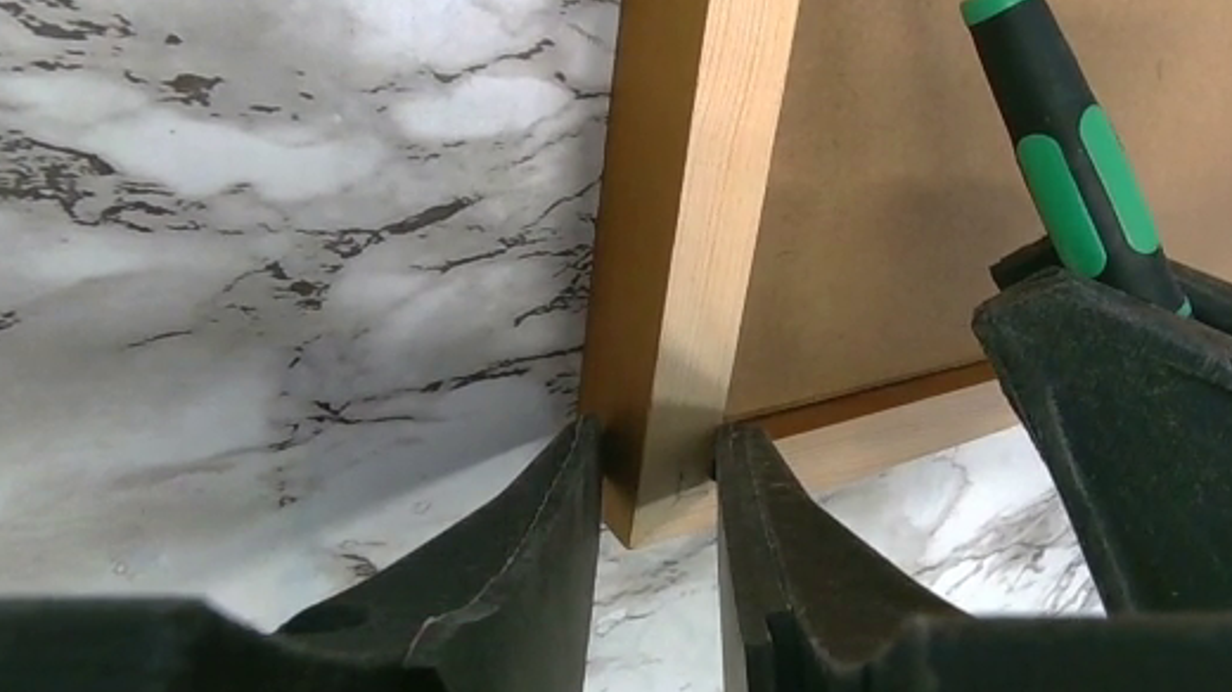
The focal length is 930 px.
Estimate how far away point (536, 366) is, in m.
0.148
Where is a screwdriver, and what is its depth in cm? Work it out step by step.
Location: (1074, 167)
Edge pixels: (979, 57), (1057, 24)
Size in pixels = √((1057 - 979)² + (57 - 24)²) = 85 px
Actual size ≈ 1.0 cm
Depth = focal length · actual size / size in pixels = 930 · 1.0 / 85 = 10.9 cm
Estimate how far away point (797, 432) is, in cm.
16.7
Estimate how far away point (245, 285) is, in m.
0.116
